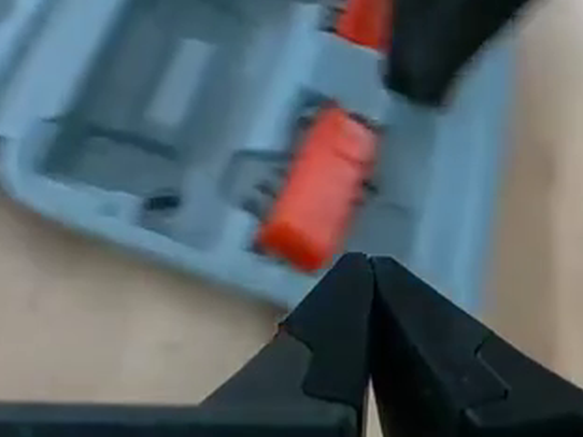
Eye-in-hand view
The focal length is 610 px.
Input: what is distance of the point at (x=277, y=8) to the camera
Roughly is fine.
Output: Looks like 19 centimetres.
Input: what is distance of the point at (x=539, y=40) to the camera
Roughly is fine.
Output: Looks like 23 centimetres.
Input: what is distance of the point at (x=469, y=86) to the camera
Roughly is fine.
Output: Looks like 21 centimetres.
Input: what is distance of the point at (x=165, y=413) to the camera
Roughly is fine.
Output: Looks like 4 centimetres.
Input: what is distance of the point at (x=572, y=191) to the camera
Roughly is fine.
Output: Looks like 21 centimetres.
